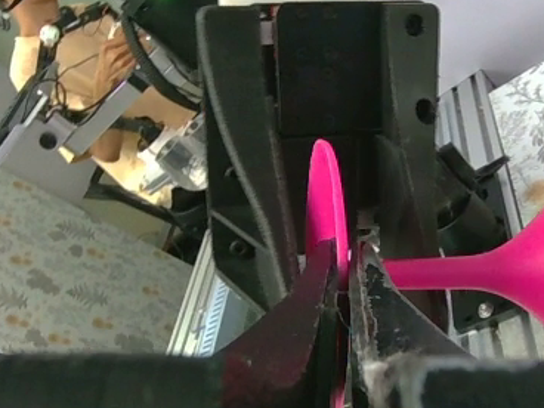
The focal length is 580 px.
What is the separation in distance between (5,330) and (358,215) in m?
2.111

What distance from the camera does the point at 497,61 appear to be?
763 mm

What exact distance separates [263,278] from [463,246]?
387mm

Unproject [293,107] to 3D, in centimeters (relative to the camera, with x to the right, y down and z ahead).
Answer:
(0.8, -3.7, 21.9)

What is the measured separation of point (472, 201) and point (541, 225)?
14.33 inches

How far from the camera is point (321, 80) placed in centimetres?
21.8

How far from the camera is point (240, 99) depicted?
196 mm

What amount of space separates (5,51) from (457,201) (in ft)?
8.297

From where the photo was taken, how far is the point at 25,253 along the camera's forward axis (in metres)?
2.309

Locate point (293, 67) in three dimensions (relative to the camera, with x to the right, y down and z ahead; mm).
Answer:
(8, -51, 215)

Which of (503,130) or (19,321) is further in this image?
(19,321)

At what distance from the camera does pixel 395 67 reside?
20.3cm

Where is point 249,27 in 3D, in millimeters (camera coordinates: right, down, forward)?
(-8, -61, 200)

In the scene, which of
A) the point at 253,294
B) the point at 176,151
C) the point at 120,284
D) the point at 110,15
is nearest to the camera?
the point at 253,294

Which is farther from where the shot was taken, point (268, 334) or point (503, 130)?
point (503, 130)

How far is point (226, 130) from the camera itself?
194mm

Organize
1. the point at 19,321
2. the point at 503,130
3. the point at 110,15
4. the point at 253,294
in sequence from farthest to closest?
the point at 19,321, the point at 110,15, the point at 503,130, the point at 253,294

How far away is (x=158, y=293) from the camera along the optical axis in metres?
2.580

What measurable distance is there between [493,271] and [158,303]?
246.8cm

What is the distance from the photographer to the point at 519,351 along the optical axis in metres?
0.468

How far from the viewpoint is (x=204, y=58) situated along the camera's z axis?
198 millimetres

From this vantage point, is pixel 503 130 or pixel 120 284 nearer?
pixel 503 130
